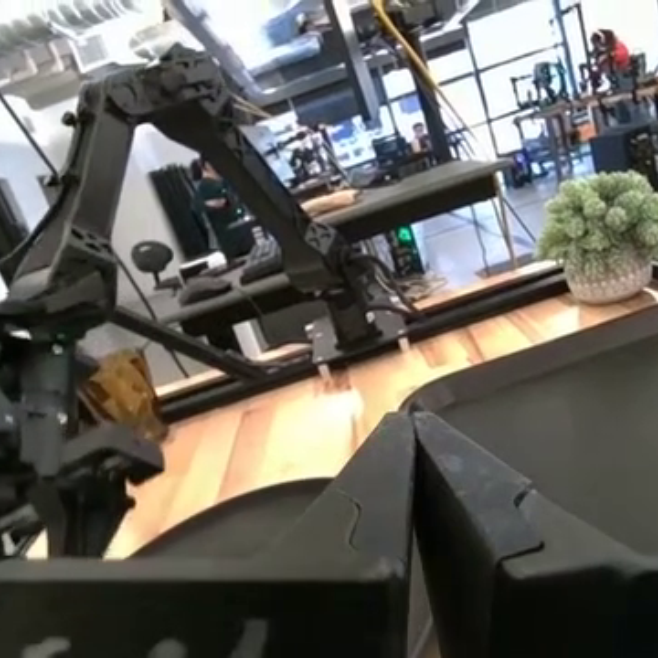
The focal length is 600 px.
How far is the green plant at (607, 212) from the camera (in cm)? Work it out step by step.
Physical size ~ 10.7 cm
Edge pixels: (605, 173), (611, 270)
Size in pixels = sqrt((611 - 605)**2 + (270 - 173)**2) = 97 px
Distance = focal length * physical size / size in pixels = 600 * 10.7 / 97 = 66.2 cm
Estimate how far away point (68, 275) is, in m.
0.43
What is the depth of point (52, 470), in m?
0.36
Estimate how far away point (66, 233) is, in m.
0.45
